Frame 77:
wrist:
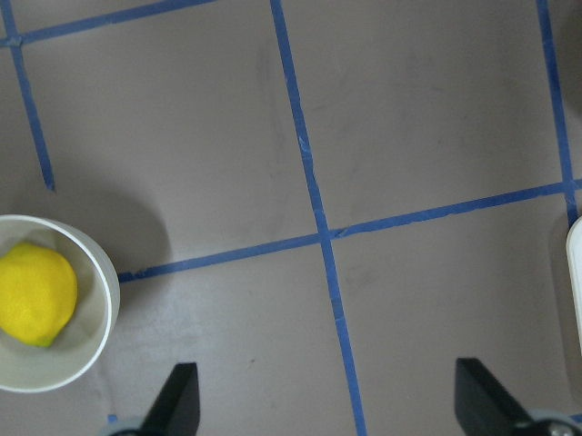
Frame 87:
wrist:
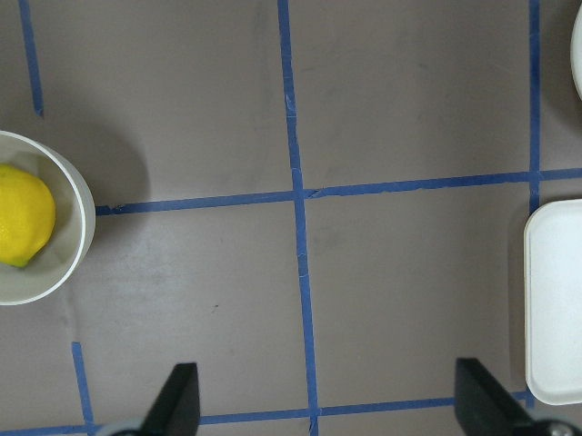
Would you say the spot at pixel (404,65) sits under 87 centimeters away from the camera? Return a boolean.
True
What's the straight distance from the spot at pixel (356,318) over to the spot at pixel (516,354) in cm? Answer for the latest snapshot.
17.7 centimeters.
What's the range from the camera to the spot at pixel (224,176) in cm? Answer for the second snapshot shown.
42.1 centimeters.
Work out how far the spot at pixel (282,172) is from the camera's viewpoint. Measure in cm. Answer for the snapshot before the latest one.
40.0 centimeters.
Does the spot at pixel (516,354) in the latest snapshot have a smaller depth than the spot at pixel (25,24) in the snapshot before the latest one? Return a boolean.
False
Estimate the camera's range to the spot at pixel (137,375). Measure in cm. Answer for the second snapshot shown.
45.4 centimeters.
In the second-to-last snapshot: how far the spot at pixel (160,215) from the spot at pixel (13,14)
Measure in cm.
22.6 centimeters.
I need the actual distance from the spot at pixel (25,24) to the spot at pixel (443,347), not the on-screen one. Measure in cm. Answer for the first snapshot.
50.0 centimeters.
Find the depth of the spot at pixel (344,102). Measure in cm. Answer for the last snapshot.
41.0 centimeters.
